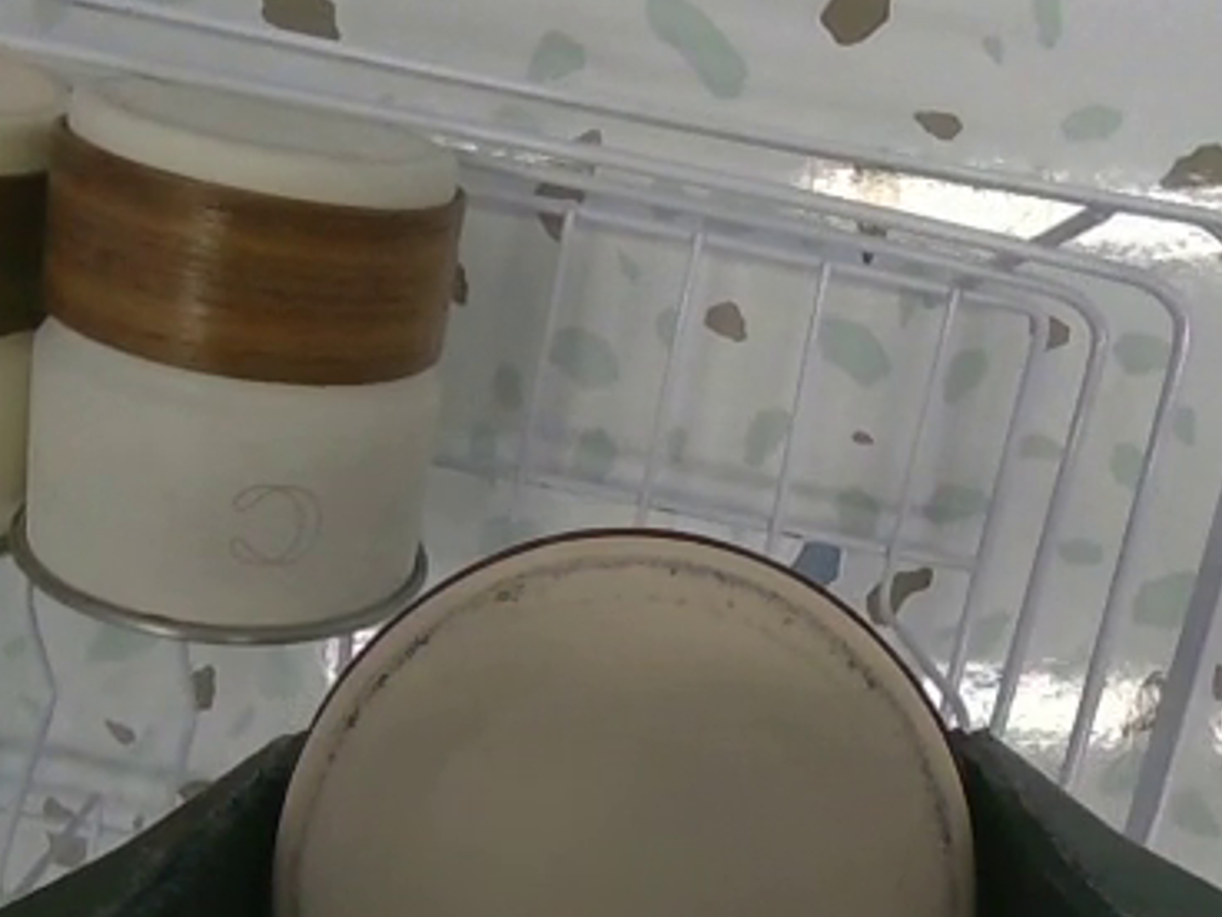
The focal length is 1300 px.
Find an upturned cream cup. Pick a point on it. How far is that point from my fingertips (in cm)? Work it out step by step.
Where the fingertips would meet: at (646, 753), depth ≈ 14.8 cm
Upturned cream cup: at (625, 862), depth ≈ 11.4 cm
Forward = object depth − fingertip depth = 11.4 − 14.8 = -3.4 cm
Right of the fingertips ≈ 0.0 cm
Down from the fingertips ≈ 0.4 cm
Distance = √(forward² + right² + down²) = √((-3.4)² + 0.0² + 0.4²) = 3.4 cm
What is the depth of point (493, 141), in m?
0.309
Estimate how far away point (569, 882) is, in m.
0.113
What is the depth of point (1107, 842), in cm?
10.7
